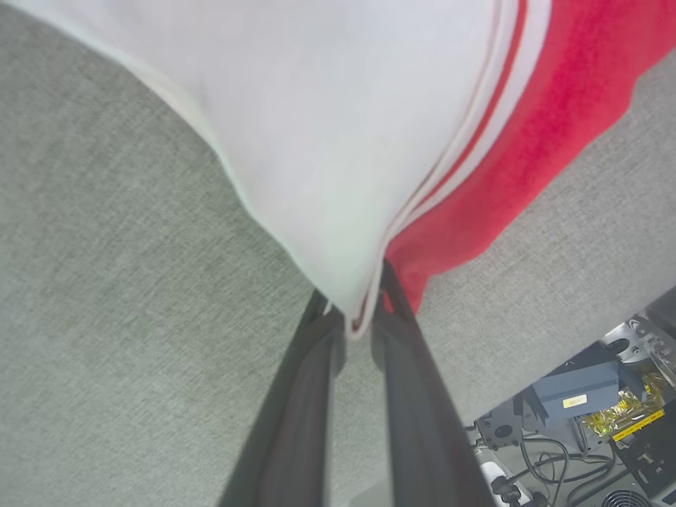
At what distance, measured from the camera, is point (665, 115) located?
0.102 m

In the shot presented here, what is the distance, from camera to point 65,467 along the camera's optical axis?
18.0 centimetres

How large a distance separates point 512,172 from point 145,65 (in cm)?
11.5

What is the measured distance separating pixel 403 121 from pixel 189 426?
15.9cm

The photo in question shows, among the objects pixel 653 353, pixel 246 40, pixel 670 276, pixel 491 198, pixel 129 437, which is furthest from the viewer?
pixel 653 353

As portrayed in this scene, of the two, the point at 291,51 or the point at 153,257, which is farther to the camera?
the point at 153,257

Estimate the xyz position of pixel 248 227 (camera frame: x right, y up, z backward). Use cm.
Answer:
(-2.9, 0.9, -12.0)

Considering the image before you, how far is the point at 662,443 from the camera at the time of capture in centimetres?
45.1

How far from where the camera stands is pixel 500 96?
0.319ft

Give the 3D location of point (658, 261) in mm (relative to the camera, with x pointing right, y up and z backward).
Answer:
(138, -4, -131)

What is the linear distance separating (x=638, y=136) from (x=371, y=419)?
16.3cm

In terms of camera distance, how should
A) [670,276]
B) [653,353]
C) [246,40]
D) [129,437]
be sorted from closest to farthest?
[246,40] < [670,276] < [129,437] < [653,353]

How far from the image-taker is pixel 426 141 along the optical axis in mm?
101

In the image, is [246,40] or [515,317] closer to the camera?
[246,40]

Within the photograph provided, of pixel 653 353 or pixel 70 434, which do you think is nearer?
pixel 70 434

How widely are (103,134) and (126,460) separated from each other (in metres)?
0.155

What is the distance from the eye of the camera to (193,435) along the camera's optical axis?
16.8 centimetres

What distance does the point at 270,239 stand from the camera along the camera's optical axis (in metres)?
0.122

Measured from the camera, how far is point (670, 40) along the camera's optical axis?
0.091m

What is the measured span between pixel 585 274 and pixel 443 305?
0.062 metres

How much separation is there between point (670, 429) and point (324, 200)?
66.6 centimetres

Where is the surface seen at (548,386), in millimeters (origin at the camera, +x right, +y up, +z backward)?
(277, -176, -426)

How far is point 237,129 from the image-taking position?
10.4 cm
